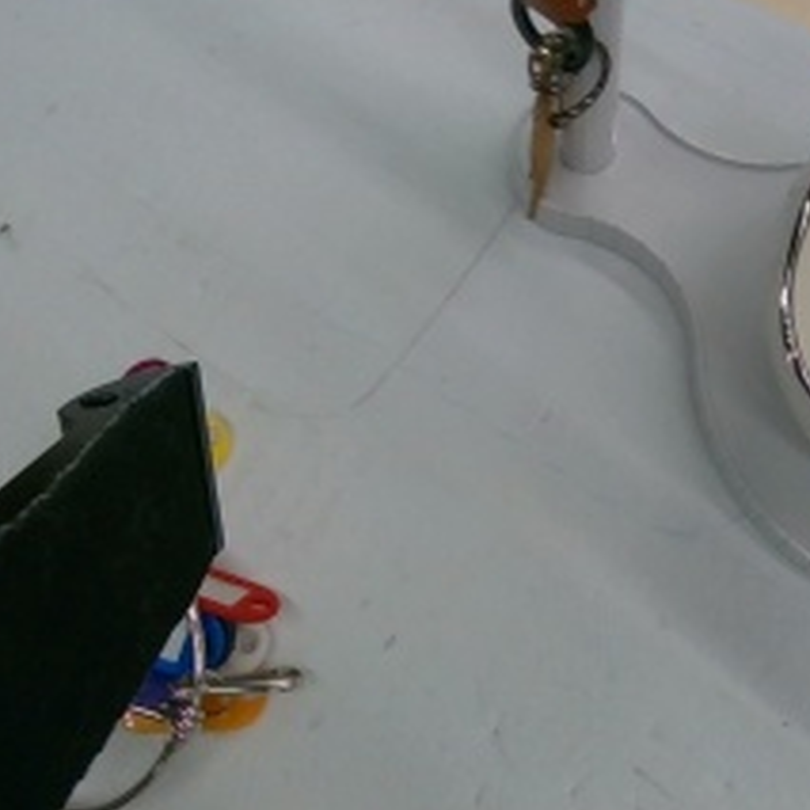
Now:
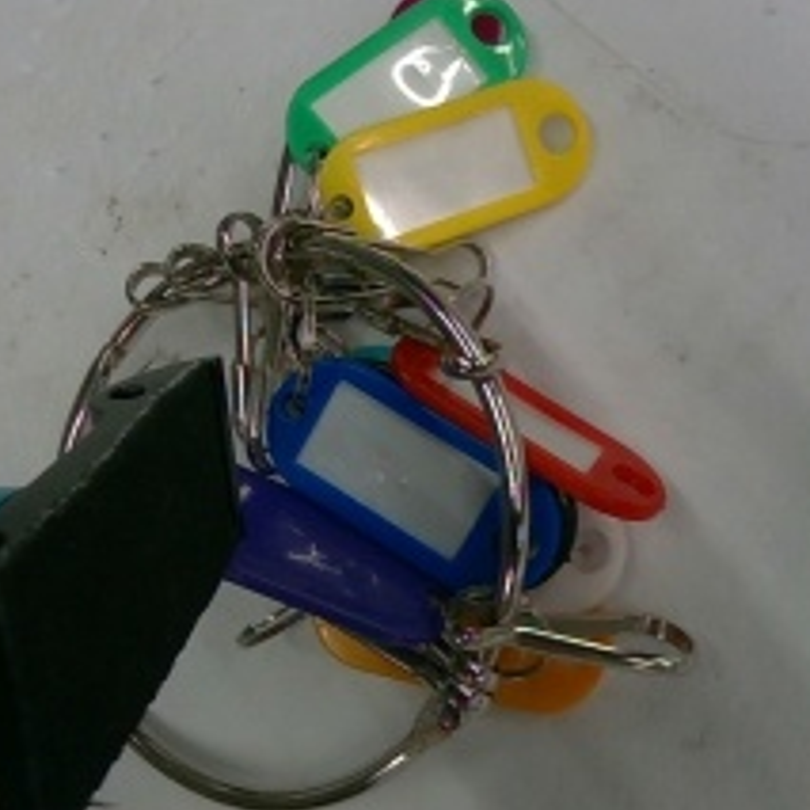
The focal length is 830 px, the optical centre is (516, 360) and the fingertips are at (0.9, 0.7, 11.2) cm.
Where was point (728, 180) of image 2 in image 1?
[300, 440]
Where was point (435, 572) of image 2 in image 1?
[166, 669]
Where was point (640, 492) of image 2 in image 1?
[265, 606]
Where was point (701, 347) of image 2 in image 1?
[295, 527]
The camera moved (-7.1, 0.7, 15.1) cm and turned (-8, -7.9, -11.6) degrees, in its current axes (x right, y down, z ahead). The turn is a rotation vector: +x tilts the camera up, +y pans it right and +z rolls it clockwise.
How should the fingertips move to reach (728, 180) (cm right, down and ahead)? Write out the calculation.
In image 1: (300, 440)
Lens distortion: small
With the camera's turn undone = (300, 440) rotated by (8, 7.9, 11.6) degrees = (418, 291)
Parallax in x = 418 - 728 = -310 px
Pixels from centre = 418 - 516 = -98 px
Depth = (focal length · move right - pixels from centre · move ahead) / parallax = (830 · (-7.1) - (-98) · 15.1) / (-310) = (-5893 - (-1479.8)) / (-310) = -4413.2 / (-310) = 14.2 cm
Right of the camera = (x - centre x) · depth / focal length = (728 - 516) · 14.2 / 830 = 3.6 cm
Down from the camera = (y - centre y) · depth / focal length = (180 - 360) · 14.2 / 830 = -3.1 cm
Offset = (right, down, depth) - fingertips = (3.6, -3.1, 14.2) - (0.9, 0.7, 11.2) = (2.7, -3.8, 3.0) cm
Would closing now pinch that exact spot? no
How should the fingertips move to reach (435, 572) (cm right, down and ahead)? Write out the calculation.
In image 1: (166, 669)
Lens distortion: small
With the camera's turn undone = (166, 669) rotated by (8, 7.9, 11.6) degrees = (265, 474)
Parallax in x = 265 - 435 = -170 px
Pixels from centre = 265 - 516 = -251 px
Depth = (focal length · move right - pixels from centre · move ahead) / parallax = (830 · (-7.1) - (-251) · 15.1) / (-170) = (-5893 - (-3790.1)) / (-170) = -2102.9 / (-170) = 12.4 cm
Right of the camera = (x - centre x) · depth / focal length = (435 - 516) · 12.4 / 830 = -1.2 cm
Down from the camera = (y - centre y) · depth / focal length = (572 - 360) · 12.4 / 830 = 3.2 cm
Offset = (right, down, depth) - fingertips = (-1.2, 3.2, 12.4) - (0.9, 0.7, 11.2) = (-2.1, 2.5, 1.2) cm
Would closing now pinch that exact spot? no
